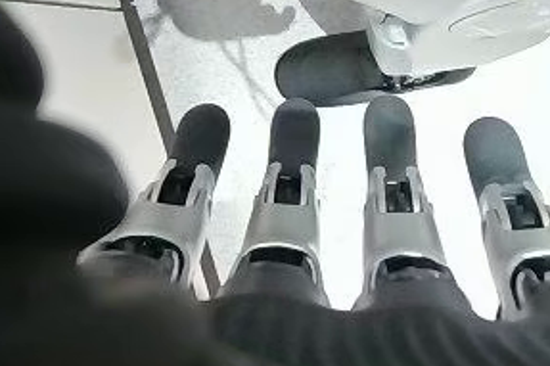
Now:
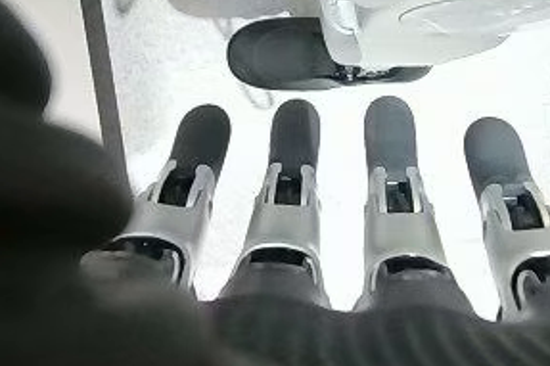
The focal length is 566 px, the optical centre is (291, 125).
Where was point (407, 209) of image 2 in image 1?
on the gripper
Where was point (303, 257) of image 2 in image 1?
on the gripper
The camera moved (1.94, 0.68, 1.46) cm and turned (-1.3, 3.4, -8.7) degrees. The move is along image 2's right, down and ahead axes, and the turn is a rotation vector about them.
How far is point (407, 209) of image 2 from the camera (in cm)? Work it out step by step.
Same point in image 1: it moves with the camera, so can't triangulate
Estimated depth ≈ 10.5 cm
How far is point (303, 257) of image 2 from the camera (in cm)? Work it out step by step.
Same point in image 1: it moves with the camera, so can't triangulate
Estimated depth ≈ 9.2 cm
